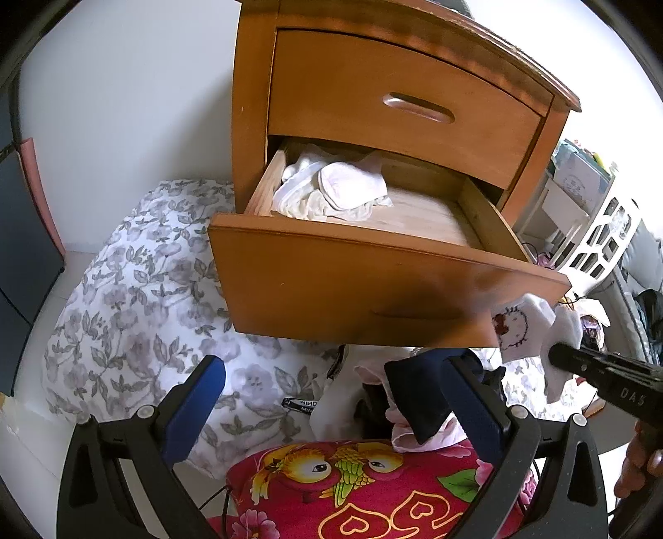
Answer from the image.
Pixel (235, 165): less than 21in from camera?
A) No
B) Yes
B)
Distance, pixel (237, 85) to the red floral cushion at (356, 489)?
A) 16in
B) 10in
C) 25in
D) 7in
A)
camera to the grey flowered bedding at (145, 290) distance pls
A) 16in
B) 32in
A)
